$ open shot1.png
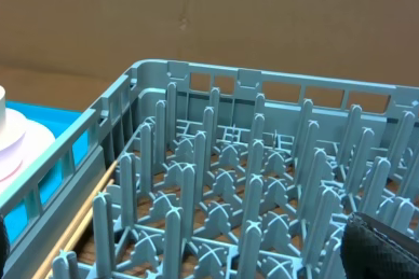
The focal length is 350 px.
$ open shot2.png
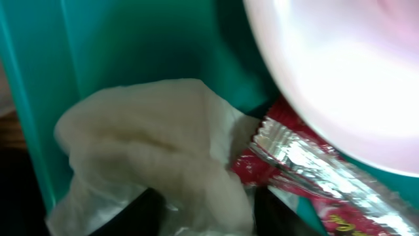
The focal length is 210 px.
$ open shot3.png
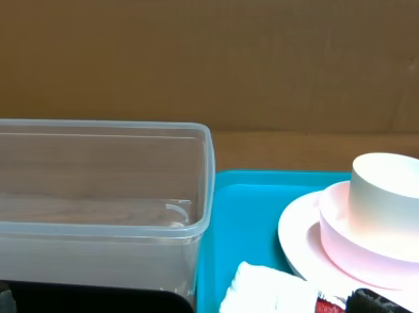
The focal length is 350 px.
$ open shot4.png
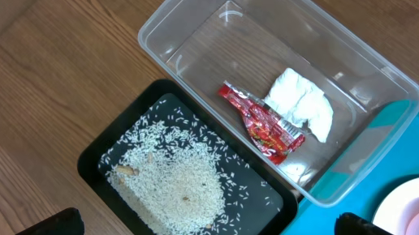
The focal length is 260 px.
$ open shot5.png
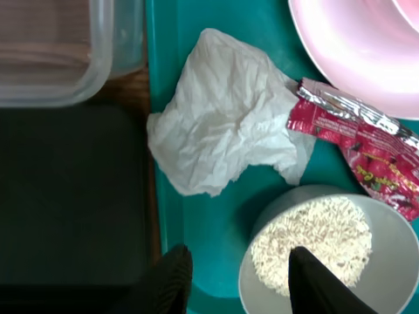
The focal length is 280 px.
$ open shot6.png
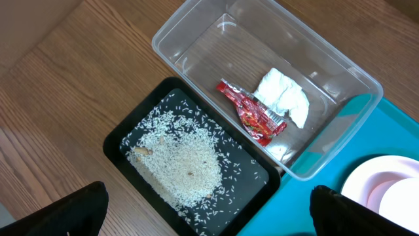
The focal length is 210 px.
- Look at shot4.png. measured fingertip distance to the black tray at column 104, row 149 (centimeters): 35.4
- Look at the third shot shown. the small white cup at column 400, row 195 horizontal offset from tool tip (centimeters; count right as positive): 16.9
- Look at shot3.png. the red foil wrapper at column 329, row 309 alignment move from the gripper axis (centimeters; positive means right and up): 10.3, -11.4
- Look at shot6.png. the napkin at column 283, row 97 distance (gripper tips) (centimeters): 30.9
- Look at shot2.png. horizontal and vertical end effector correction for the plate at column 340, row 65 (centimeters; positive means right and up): 4.9, 5.5
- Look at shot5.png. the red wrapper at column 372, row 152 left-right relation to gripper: right
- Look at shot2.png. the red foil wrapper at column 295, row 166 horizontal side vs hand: right
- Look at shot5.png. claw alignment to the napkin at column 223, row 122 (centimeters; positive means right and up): -0.9, 2.0
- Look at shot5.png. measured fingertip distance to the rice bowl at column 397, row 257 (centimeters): 15.1
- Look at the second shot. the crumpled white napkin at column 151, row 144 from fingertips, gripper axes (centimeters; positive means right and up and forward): -2.2, 2.6, 0.0
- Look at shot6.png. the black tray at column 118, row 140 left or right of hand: left
